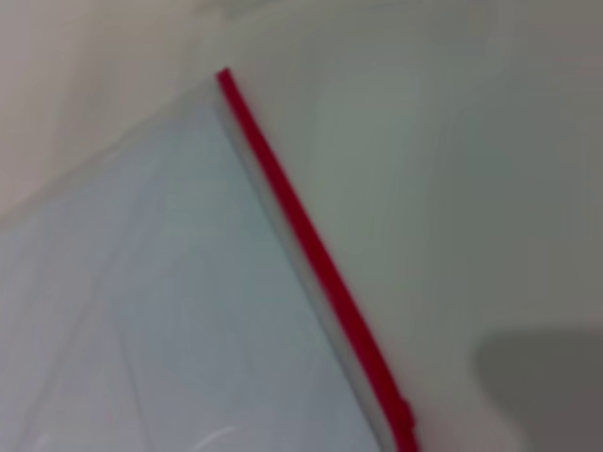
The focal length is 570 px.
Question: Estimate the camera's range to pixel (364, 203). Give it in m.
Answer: Somewhere near 0.299 meters.

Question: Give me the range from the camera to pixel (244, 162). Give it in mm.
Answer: The camera is 345 millimeters from pixel (244, 162).

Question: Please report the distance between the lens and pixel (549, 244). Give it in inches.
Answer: It's roughly 10.1 inches from the lens.

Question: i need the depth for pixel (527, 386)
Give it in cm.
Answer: It's roughly 24.0 centimeters from the lens.

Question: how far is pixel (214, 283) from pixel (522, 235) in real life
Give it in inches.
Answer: Approximately 6.4 inches.

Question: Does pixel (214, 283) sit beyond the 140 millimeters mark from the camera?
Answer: Yes.

